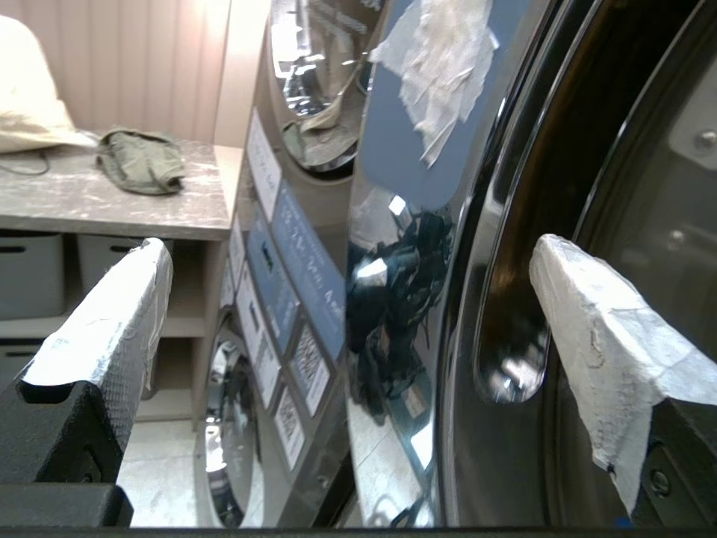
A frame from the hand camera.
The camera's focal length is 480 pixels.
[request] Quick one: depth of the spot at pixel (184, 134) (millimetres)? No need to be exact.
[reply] 1559
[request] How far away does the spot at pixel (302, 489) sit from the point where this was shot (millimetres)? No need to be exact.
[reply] 706
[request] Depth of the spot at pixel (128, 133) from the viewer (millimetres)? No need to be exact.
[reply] 1341
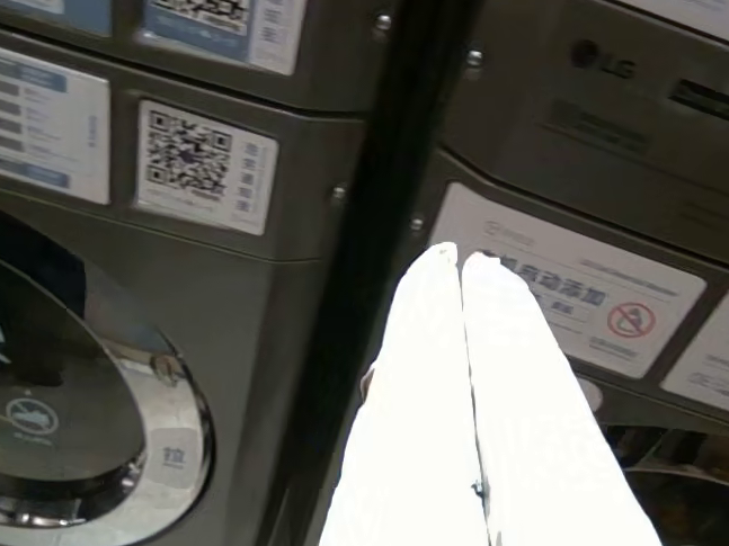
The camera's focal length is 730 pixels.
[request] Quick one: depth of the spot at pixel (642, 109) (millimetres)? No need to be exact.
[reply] 456
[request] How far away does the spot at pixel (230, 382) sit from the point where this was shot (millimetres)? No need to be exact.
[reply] 707
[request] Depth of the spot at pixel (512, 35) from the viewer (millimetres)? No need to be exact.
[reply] 463
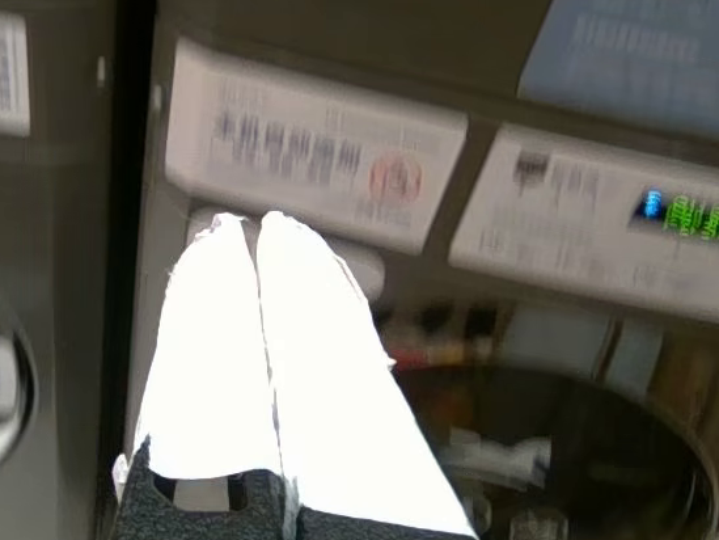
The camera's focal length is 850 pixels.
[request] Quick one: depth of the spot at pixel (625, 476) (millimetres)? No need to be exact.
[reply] 811
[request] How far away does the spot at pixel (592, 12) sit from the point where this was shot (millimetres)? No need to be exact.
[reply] 496
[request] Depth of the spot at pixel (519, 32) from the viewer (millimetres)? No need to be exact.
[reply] 506
